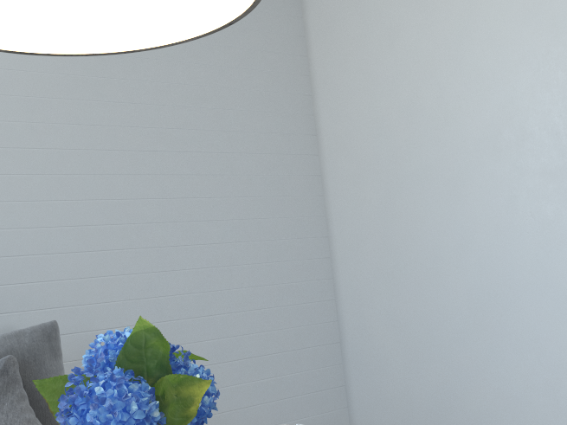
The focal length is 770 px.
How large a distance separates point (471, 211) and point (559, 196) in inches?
23.8

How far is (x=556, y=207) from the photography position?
3881mm

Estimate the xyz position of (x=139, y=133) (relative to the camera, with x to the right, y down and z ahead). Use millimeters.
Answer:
(-873, -482, 4744)

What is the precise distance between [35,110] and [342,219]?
2.11 m

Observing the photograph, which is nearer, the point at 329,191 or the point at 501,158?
the point at 501,158

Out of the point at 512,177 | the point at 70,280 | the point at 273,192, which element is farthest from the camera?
the point at 273,192

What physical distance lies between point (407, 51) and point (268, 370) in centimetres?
222

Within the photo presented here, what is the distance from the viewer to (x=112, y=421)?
1044 millimetres

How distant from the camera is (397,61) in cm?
481

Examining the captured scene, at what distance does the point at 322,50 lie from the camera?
5.44m

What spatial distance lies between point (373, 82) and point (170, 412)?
13.5 ft

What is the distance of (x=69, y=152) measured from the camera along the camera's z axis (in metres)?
4.48

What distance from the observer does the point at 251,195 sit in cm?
514

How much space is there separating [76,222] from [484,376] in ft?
8.10

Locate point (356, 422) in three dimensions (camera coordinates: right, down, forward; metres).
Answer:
(0.50, 1.43, 5.25)

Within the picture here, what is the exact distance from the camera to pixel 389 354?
4.96 meters

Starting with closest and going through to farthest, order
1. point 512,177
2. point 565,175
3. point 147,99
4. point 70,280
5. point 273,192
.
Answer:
1. point 565,175
2. point 512,177
3. point 70,280
4. point 147,99
5. point 273,192

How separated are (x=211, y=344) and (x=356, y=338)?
1.02 meters

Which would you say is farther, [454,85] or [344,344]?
[344,344]

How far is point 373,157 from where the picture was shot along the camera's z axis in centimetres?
503

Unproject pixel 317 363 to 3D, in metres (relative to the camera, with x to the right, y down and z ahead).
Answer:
(0.23, 1.02, 5.24)

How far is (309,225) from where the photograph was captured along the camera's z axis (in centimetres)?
538
